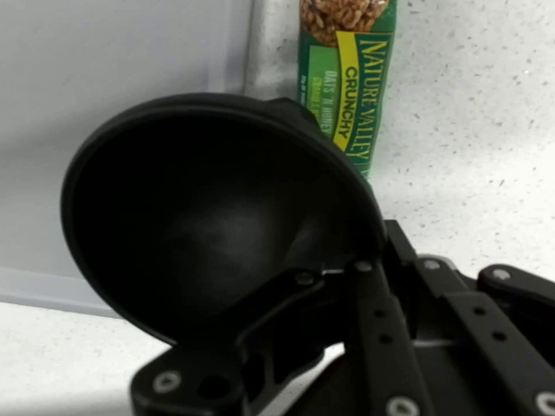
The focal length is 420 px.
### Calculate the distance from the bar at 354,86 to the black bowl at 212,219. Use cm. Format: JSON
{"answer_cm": 9}

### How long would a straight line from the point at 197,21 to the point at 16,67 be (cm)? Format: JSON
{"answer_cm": 10}

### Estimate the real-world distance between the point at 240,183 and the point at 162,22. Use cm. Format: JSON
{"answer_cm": 9}

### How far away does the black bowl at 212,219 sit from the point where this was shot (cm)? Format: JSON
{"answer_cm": 19}

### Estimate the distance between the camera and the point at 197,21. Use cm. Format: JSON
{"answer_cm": 20}

